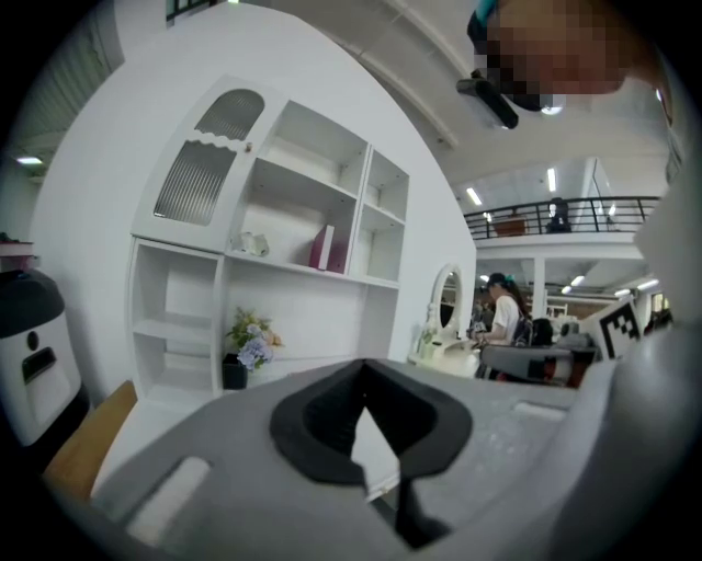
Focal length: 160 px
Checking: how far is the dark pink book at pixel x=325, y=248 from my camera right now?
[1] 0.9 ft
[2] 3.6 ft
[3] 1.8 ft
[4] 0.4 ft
3
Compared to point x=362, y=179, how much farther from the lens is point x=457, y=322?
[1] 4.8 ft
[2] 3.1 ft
2
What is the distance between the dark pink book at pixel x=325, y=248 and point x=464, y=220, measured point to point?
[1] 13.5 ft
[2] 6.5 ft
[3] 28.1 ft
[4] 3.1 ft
2
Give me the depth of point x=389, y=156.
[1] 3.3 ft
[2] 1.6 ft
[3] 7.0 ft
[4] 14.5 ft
1
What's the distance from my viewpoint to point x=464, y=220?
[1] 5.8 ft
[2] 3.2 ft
1
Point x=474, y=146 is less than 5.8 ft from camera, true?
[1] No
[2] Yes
1
